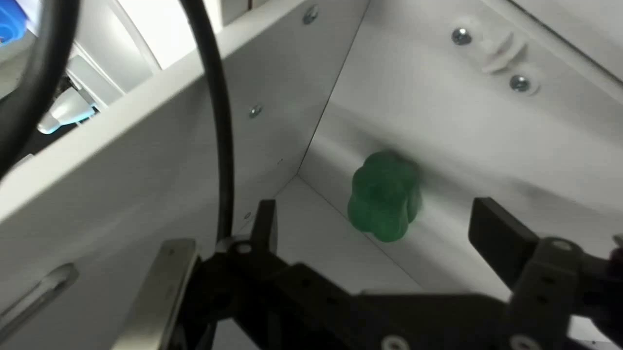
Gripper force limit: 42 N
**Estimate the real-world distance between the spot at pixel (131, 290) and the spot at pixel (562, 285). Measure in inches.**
7.5 in

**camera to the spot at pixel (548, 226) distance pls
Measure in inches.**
7.7 in

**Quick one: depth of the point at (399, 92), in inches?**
8.1 in

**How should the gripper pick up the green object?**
Close the jaws gently around its sides, keeping clear of the white walls.

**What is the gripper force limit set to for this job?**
42 N

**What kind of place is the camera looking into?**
The inside of an open white drawer or box

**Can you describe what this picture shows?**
A black gripper reaches into a white drawer or box that holds a green, lobed object, with a dark cable hanging nearby.

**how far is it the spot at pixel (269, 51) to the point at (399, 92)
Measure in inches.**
3.9 in

